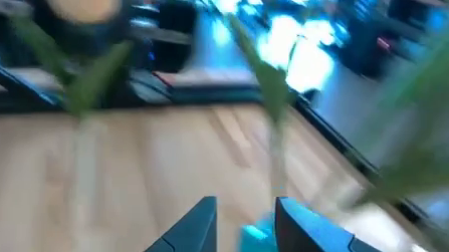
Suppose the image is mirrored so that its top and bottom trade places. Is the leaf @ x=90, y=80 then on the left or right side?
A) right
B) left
B
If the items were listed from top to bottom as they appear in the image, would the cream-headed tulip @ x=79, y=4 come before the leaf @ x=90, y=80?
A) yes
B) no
A
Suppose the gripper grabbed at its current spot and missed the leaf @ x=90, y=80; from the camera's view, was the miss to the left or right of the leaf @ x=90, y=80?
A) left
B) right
B
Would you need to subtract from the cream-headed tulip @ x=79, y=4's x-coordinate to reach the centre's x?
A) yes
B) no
B
